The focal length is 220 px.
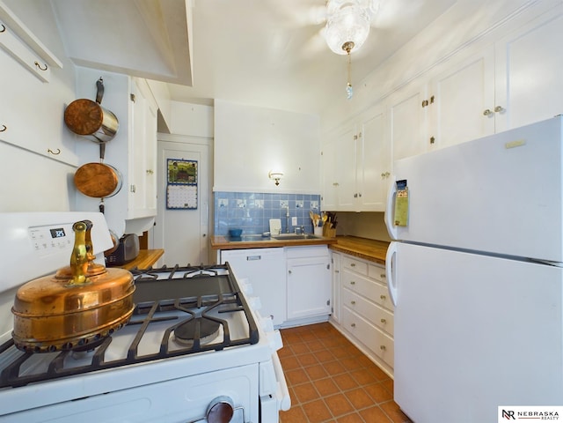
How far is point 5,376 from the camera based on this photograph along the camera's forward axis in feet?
1.30

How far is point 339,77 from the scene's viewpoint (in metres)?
2.17

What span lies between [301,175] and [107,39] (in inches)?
89.0

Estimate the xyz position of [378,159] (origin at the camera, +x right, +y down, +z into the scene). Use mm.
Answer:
(876, -464, 1979)

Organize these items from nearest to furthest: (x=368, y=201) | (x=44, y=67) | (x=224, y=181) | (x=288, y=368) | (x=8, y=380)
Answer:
(x=8, y=380) < (x=44, y=67) < (x=288, y=368) < (x=368, y=201) < (x=224, y=181)

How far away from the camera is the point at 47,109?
94 centimetres

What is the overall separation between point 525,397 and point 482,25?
1765 millimetres

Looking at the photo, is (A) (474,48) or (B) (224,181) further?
(B) (224,181)

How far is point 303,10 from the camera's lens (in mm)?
1402

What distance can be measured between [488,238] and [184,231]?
2750 millimetres

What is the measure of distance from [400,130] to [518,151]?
3.50 feet

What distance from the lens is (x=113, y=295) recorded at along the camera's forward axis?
48cm

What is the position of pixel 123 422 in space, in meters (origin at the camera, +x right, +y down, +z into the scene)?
(-0.31, 0.41, 0.43)

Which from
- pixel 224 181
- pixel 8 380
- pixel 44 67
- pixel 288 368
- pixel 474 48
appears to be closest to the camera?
pixel 8 380

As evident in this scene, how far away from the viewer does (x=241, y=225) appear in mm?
2756

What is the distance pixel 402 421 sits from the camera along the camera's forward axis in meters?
1.27

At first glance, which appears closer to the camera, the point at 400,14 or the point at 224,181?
the point at 400,14

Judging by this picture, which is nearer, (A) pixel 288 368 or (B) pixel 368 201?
(A) pixel 288 368

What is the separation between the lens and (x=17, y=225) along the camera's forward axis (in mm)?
609

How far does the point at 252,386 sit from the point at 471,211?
41.1 inches

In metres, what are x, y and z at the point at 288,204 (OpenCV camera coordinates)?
(0.09, -0.09, 2.95)

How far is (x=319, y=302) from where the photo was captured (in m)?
2.36

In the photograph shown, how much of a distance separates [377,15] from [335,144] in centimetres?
132
